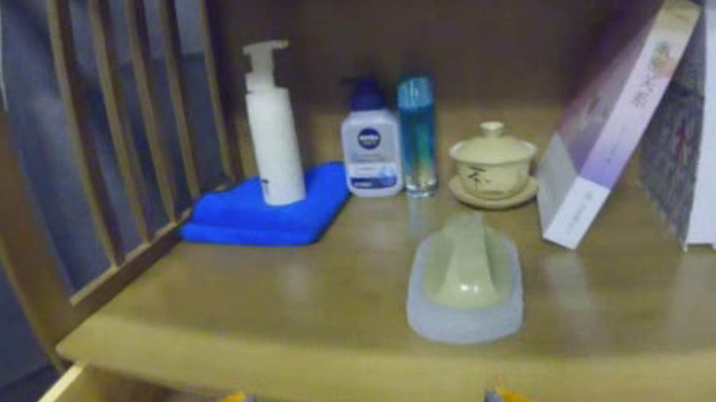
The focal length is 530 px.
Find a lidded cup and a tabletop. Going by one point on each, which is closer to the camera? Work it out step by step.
Lidded cup: at (492, 163), depth ≈ 45.9 cm
Tabletop: at (665, 335), depth ≈ 28.1 cm
Compare the depths: 28.1 < 45.9
Answer: tabletop
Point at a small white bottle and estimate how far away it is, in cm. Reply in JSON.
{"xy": [370, 149], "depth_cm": 52.4}
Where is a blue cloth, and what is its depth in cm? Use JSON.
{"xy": [269, 218], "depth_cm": 46.8}
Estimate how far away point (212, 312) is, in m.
0.361
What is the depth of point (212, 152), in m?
0.571
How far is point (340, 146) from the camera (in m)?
0.573
